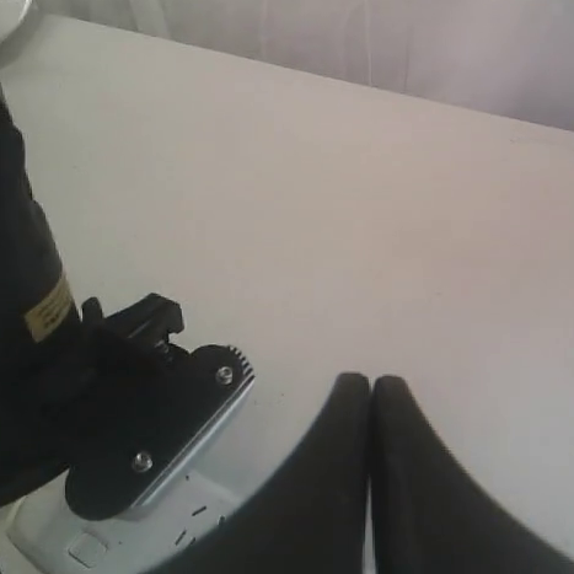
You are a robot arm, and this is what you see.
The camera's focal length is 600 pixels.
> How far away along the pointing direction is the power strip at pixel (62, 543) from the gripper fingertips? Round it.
14 centimeters.
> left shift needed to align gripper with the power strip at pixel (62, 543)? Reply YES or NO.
YES.
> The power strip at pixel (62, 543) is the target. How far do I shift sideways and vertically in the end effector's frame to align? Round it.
15 centimeters left / 17 centimeters down.
